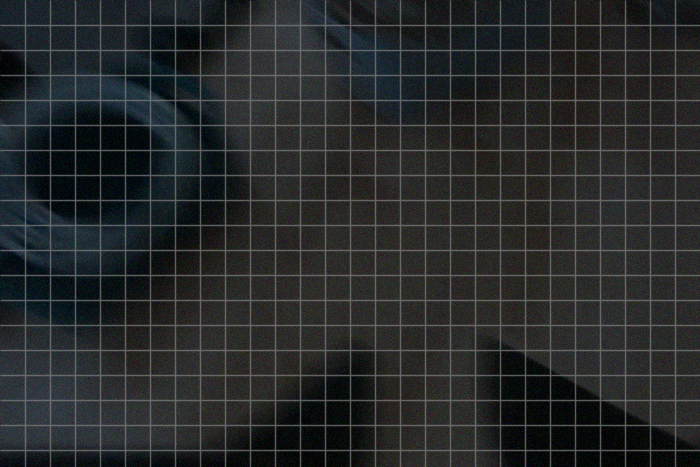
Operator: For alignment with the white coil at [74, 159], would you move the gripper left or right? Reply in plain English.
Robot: Hmm, left.
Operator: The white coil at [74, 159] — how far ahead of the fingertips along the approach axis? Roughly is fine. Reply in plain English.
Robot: 0.32 metres from the fingertips.
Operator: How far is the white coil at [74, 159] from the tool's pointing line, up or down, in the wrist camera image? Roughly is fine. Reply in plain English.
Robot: Shift 0.01 metres up to line up.
